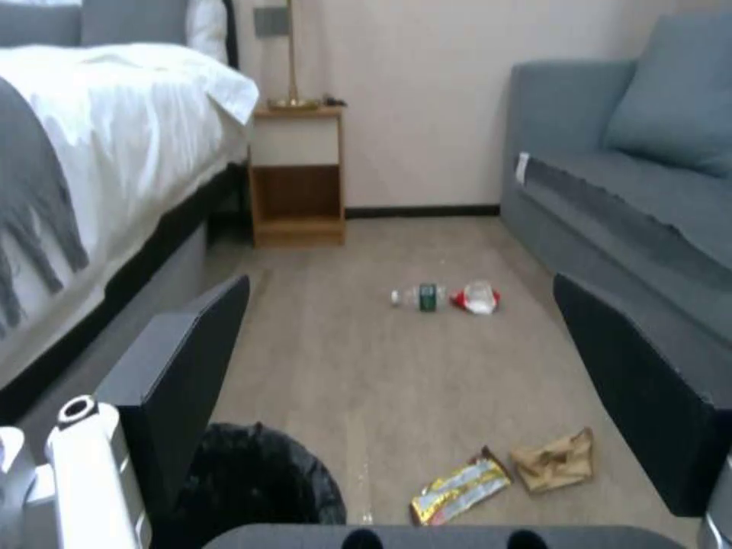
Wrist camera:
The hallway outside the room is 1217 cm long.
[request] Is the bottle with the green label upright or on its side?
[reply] On its side
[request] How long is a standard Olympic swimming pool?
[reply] 50 metres
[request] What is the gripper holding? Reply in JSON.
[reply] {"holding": null}
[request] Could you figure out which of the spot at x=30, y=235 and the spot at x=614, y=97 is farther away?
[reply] spot at x=614, y=97
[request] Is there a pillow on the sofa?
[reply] Yes, there is a pillow on the sofa.
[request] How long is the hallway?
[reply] The hallway is 1217 cm long.
